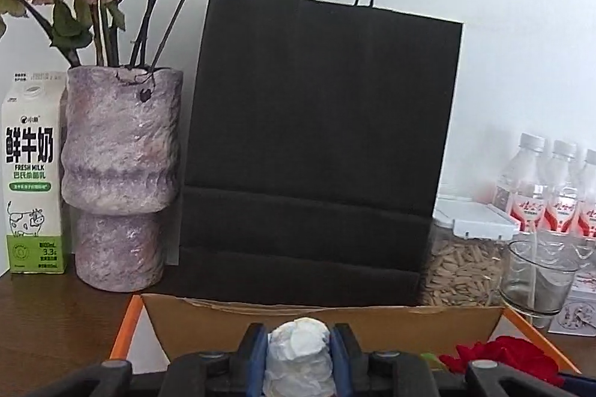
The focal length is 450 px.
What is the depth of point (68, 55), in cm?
38.2
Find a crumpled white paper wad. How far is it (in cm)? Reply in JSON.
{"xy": [298, 357], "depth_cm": 13.8}
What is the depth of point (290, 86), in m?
0.413
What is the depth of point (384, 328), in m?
0.367
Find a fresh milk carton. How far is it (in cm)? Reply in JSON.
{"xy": [34, 183], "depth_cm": 43.3}
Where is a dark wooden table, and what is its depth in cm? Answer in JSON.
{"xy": [4, 333], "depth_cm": 34.8}
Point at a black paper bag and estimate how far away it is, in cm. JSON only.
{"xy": [316, 147], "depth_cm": 42.9}
